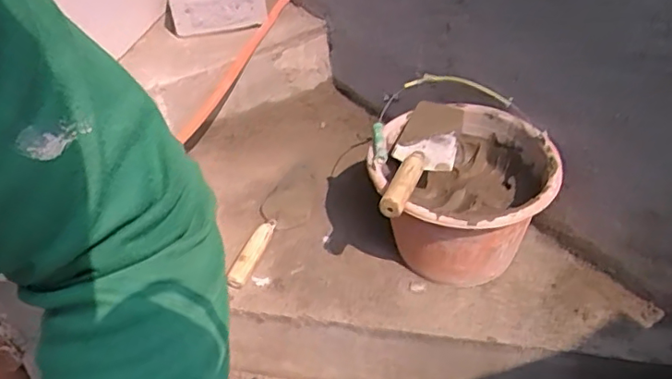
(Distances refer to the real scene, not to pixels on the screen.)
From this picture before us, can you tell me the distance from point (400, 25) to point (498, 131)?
0.27 metres

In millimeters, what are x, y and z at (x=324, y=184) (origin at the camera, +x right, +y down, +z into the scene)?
(-23, -10, 1150)

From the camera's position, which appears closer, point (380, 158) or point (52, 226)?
point (52, 226)

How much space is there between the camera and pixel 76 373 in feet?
0.80

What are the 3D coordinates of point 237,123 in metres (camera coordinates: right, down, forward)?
(-0.228, -0.153, 1.364)

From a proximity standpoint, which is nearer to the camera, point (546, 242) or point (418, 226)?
point (418, 226)

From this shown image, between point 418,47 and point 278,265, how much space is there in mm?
458

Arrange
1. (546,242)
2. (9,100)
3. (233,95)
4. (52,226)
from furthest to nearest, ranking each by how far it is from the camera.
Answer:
1. (233,95)
2. (546,242)
3. (52,226)
4. (9,100)

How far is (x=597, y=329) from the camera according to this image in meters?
0.83

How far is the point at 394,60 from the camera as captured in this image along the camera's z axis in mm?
1123

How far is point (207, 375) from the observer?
26.0 centimetres

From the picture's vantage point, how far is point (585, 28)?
785 millimetres

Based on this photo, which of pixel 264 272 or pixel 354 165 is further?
pixel 354 165

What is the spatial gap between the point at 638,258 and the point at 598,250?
6.2 cm

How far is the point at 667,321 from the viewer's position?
83.5 centimetres

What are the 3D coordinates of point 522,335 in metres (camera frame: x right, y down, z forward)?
(0.268, 0.208, 0.844)

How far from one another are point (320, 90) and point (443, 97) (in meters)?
0.38

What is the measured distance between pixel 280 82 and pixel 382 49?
0.882 feet

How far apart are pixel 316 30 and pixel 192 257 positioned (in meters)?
1.06

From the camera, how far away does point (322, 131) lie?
1.30 m

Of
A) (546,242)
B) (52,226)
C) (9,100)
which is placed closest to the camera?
(9,100)

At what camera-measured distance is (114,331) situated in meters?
0.24

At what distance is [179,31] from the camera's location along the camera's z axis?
4.151ft
